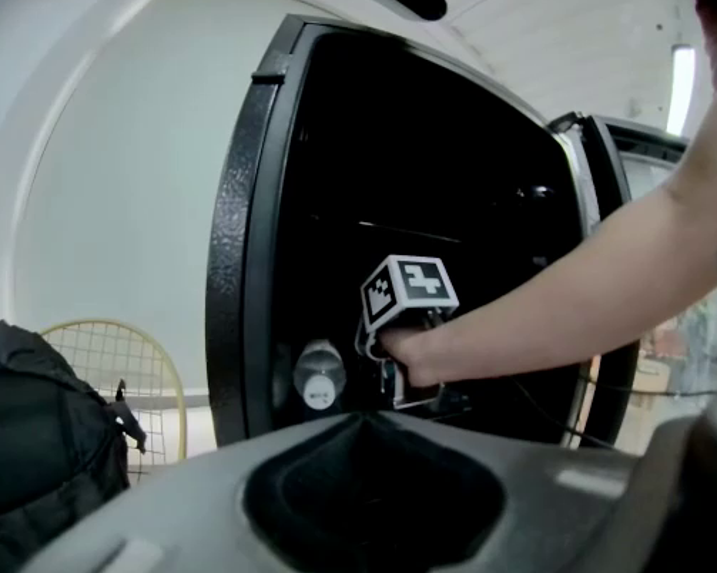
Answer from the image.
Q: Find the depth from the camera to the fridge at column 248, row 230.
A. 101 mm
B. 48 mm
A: A
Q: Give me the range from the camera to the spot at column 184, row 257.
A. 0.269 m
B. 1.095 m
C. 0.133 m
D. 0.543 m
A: D
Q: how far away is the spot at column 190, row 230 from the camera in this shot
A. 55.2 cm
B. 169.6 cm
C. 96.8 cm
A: A
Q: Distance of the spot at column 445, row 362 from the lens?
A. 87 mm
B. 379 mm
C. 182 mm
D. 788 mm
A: C
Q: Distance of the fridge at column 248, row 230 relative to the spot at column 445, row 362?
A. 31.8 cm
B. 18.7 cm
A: B
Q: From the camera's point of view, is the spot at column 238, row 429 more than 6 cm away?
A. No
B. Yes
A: B
